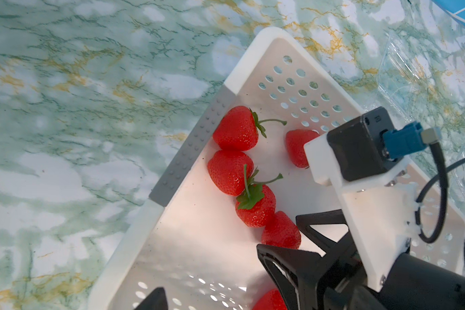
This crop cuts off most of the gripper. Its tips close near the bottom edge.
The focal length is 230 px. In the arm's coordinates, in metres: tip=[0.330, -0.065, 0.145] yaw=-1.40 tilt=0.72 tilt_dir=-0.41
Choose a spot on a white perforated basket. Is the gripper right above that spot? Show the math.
White perforated basket: at (124, 258)
Where the gripper would land: (192, 243)
Offset right in the image ≈ -0.051 m
Offset up in the image ≈ 0.011 m (as if seen from straight overhead; perspective puts the point's pixel below the landing spot)
Image right, in the arm's axes = (cos(yaw), sin(yaw)) = (cos(-1.40), sin(-1.40)) = (0.170, -0.985)
Image up, in the arm's axes = (-sin(yaw), cos(yaw)) = (0.985, 0.170)
Move = offset right × image right + offset up × image up = -0.051 × (0.170, -0.985) + 0.011 × (0.985, 0.170) = (0.002, 0.052) m
New position = tip + move = (0.330, -0.065) + (0.002, 0.052) = (0.332, -0.013) m
Length of the move = √(0.002² + 0.052²) = 0.052 m
Lined up (within 0.02 m)? 0.052 ≥ 0.02, so no
